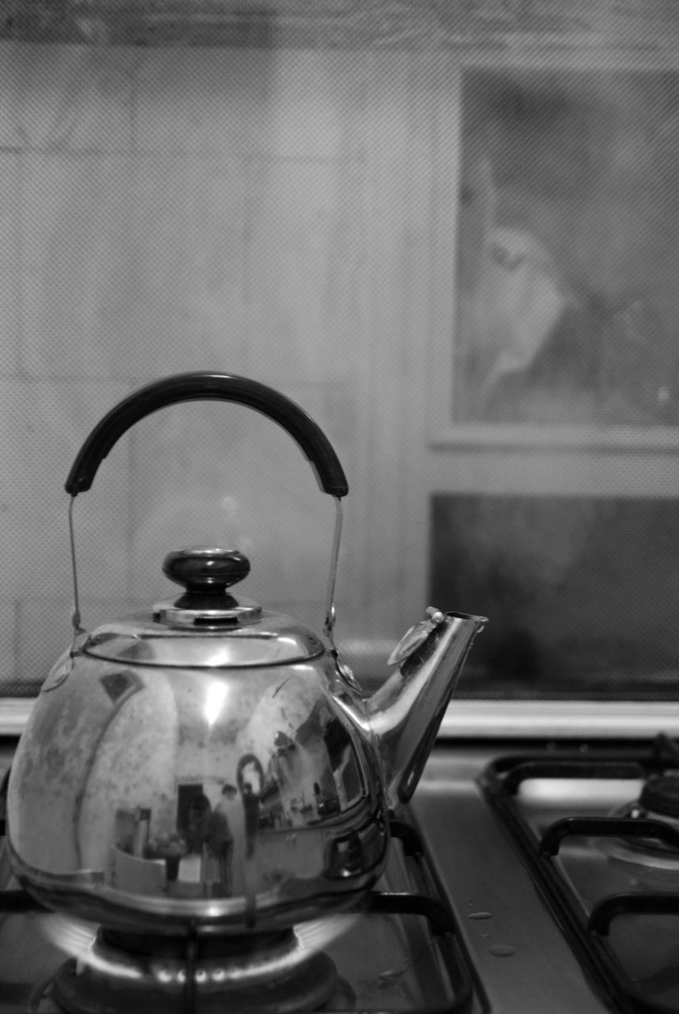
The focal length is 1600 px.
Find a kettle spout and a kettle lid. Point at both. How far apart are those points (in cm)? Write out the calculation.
Kettle spout: pixel (418, 697), depth ≈ 86.0 cm
Kettle lid: pixel (205, 623), depth ≈ 80.5 cm
Gap in the image plane ≈ 11.9 cm
Depth gap = 86.0 - 80.5 = 5.5 cm
Straight-line distance = √(gap in the image plane² + depth gap²) = √(11.9² + 5.5²) = 13.1 cm
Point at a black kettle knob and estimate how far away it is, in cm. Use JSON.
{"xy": [206, 569], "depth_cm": 80.9}
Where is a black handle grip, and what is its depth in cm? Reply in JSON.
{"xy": [210, 391], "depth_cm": 83.5}
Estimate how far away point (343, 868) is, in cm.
78.0
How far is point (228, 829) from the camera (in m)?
0.752
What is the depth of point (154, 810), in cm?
75.2
